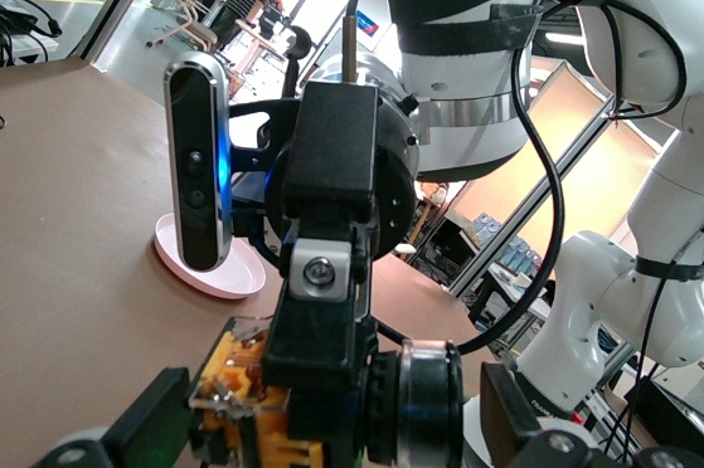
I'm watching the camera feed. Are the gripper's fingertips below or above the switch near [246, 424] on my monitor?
Above.
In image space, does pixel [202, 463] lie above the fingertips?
No.
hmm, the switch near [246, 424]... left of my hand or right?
Left.
